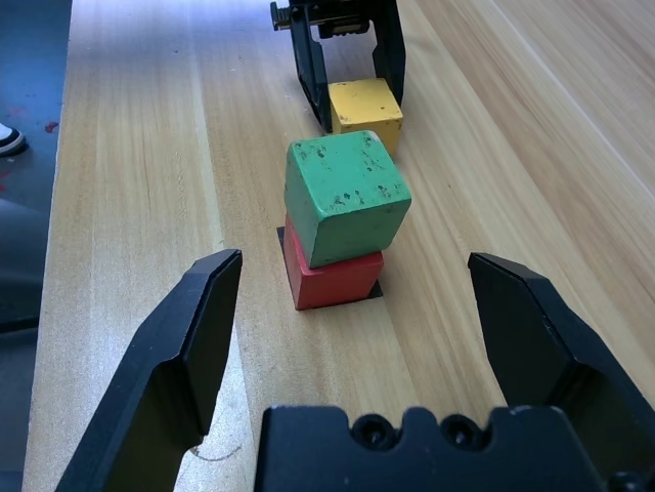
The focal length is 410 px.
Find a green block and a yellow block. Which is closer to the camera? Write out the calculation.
Green block: pixel (346, 194), depth ≈ 15.8 cm
Yellow block: pixel (364, 105), depth ≈ 25.3 cm
Depths: 15.8 < 25.3
Answer: green block
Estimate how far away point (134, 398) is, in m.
0.069
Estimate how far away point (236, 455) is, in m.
0.173
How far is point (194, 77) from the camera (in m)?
0.302
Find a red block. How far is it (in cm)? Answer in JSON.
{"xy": [346, 281], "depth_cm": 19.6}
